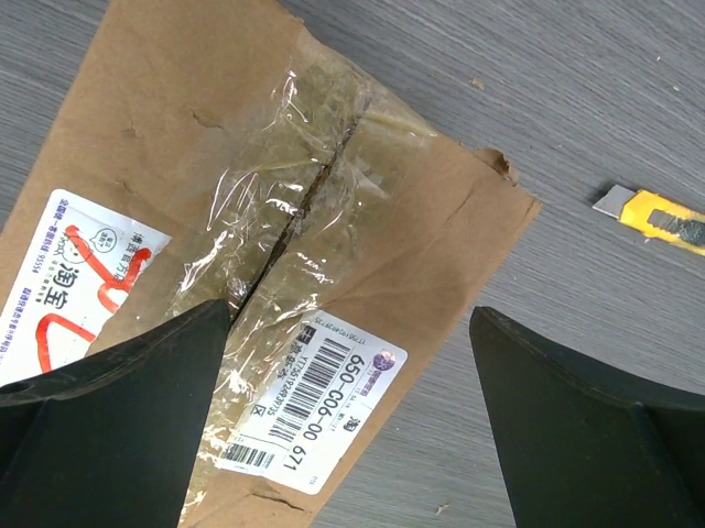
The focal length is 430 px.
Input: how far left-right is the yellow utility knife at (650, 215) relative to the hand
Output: For the yellow utility knife at (650, 215): 18.2 cm right.
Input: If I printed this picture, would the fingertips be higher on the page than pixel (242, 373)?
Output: Yes.
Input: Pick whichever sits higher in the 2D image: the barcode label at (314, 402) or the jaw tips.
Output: The jaw tips are higher in the 2D image.
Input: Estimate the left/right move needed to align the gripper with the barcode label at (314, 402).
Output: Should be 1.2 cm left.
